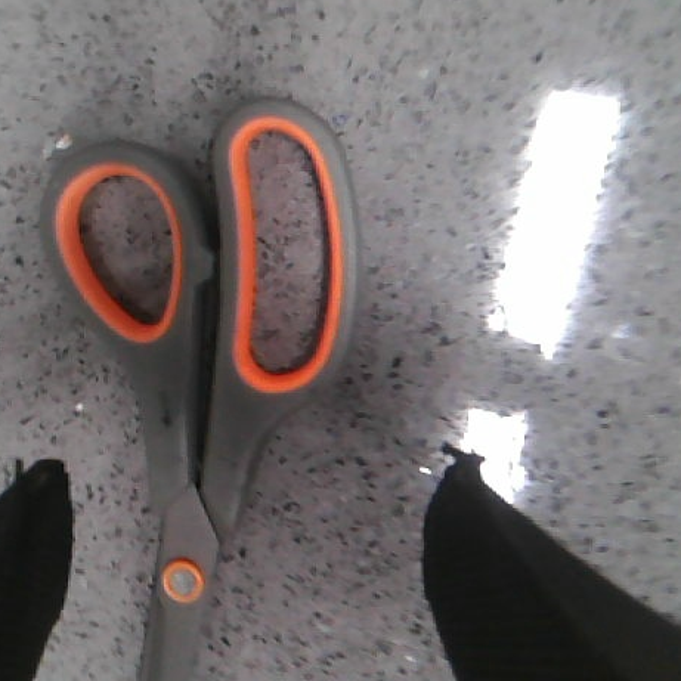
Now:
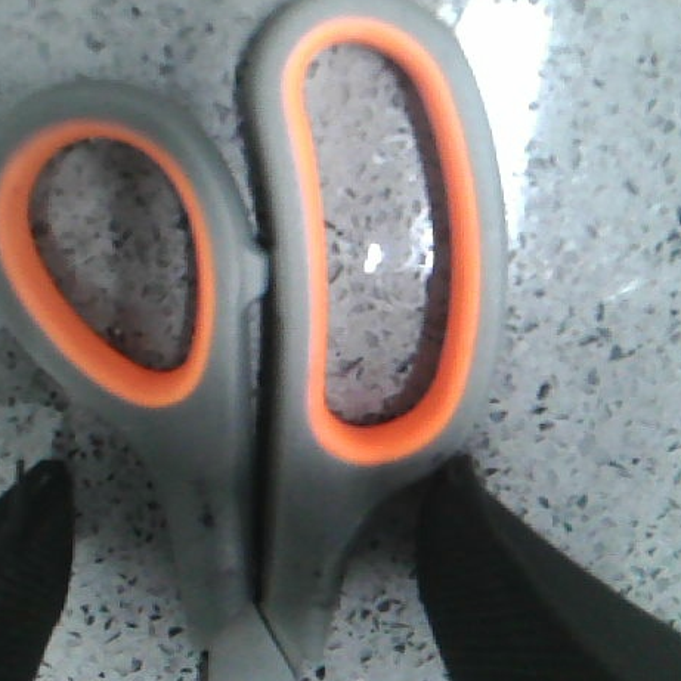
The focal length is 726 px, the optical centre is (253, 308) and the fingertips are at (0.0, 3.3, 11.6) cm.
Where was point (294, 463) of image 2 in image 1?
[222, 387]
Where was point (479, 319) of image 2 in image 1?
[341, 302]
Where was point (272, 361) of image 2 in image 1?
[216, 321]
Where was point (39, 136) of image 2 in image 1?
[88, 169]
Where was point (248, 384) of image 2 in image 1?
[203, 339]
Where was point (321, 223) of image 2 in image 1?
[251, 235]
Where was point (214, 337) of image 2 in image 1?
[179, 300]
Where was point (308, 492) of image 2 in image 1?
[230, 407]
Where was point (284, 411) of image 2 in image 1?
[219, 353]
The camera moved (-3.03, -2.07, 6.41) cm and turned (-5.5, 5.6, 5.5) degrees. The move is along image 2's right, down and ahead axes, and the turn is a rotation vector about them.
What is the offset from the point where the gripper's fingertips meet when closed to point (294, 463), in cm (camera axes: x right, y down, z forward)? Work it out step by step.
Match in image 1: (222, 387)
Lens distortion: small
With the camera's turn undone = (222, 387) rotated by (5.5, -5.6, -5.5) degrees = (155, 323)
Disparity in y = 323 − 463 = -140 px
Pixels from centre = 323 − 308 = 15 px
Depth = (focal length × move down − pixels from centre × move ahead) / disparity = (726 × (-2.07) − 15 × 6.41) / (-140) = (-1502.82 − 96.15) / (-140) = -1598.97 / (-140) = 11.4 cm
Right of the camera = (x − centre x) × depth / focal length = (294 − 253) × 11.4 / 726 = 0.6 cm
Down from the camera = (y − centre y) × depth / focal length = (463 − 308) × 11.4 / 726 = 2.4 cm
From the fingertips = (right, down, depth) − fingertips = (0.6, 2.4, 11.4) − (0.0, 3.3, 11.6) = (0.6, -0.9, -0.2) cm
If I closed now, would that point be between the fingertips? yes
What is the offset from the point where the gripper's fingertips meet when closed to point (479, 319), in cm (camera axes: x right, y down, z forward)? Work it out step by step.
Match in image 1: (341, 302)
Lens distortion: small
With the camera's turn undone = (341, 302) rotated by (5.5, -5.6, -5.5) degrees = (266, 227)
Disparity in x = 266 − 479 = -213 px
Pixels from centre = 266 − 253 = 13 px
Depth = (focal length × move right − pixels from centre × move ahead) / disparity = (726 × (-3.03) − 13 × 6.41) / (-213) = (-2199.78 − 83.33) / (-213) = -2283.11 / (-213) = 10.7 cm
Right of the camera = (x − centre x) × depth / focal length = (479 − 253) × 10.7 / 726 = 3.3 cm
Down from the camera = (y − centre y) × depth / focal length = (319 − 308) × 10.7 / 726 = 0.2 cm
From the fingertips = (right, down, depth) − fingertips = (3.3, 0.2, 10.7) − (0.0, 3.3, 11.6) = (3.3, -3.1, -0.9) cm
If I closed now, would that point be between the fingertips? no
